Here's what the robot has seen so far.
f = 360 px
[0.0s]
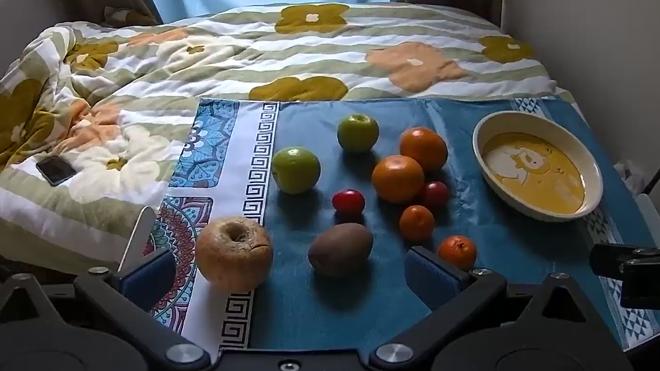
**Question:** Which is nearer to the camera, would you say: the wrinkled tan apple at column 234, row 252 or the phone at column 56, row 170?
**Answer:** the wrinkled tan apple

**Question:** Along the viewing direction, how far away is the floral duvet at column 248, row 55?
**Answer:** 1.107 m

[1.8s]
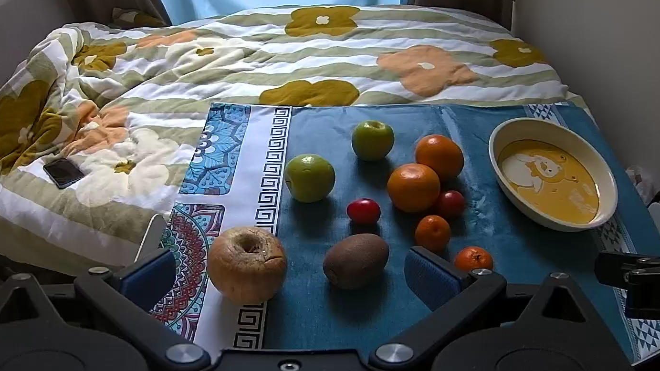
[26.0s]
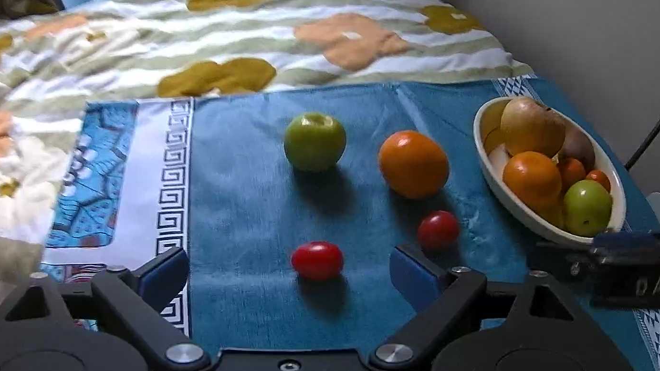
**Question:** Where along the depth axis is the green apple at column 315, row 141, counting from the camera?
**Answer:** 0.283 m

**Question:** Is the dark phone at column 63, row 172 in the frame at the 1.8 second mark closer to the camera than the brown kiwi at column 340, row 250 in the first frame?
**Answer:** no

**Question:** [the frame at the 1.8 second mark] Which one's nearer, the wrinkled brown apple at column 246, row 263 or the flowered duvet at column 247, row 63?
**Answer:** the wrinkled brown apple

